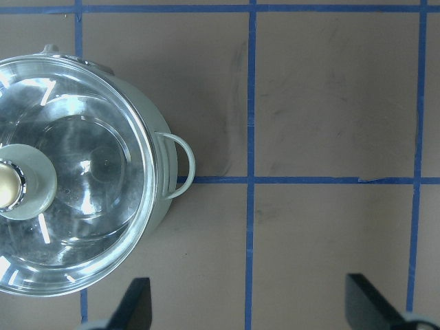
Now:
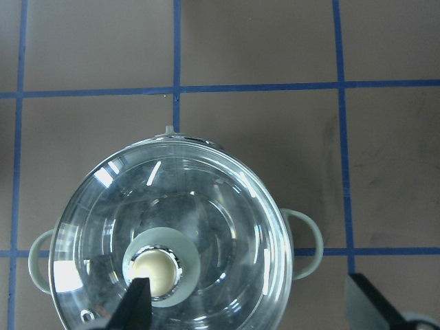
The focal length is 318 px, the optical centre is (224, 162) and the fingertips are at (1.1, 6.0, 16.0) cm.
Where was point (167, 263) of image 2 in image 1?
[13, 178]
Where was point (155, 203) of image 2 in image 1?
[50, 124]
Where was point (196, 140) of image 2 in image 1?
[69, 59]
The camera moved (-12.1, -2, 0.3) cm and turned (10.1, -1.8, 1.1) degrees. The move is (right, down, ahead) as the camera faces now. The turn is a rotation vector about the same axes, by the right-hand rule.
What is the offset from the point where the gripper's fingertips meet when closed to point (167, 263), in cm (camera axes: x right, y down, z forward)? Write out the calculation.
Same point in image 1: (13, 178)
Lens distortion: small
Without the rotation = (13, 178) rotated by (-10.1, 1.8, -1.1) degrees = (23, 238)
Disparity in x = 23 − 167 = -144 px
Pixels from centre = 23 − 224 = -201 px
Depth = (focal length × move right − pixels from centre × move ahead) ÷ disparity = (318 × (-12.1) − (-201) × 0.3) ÷ (-144) = (-3847.8 − (-60.3)) ÷ (-144) = -3787.5 ÷ (-144) = 26.3 cm
Right of the camera = (x − centre x) × depth ÷ focal length = (167 − 224) × 26.3 ÷ 318 = -4.7 cm
Down from the camera = (y − centre y) × depth ÷ focal length = (263 − 162) × 26.3 ÷ 318 = 8.4 cm
Offset = (right, down, depth) − fingertips = (-4.7, 8.4, 26.3) − (1.1, 6.0, 16.0) = (-5.8, 2.4, 10.3) cm
Would the fingertips close on that exact spot? no
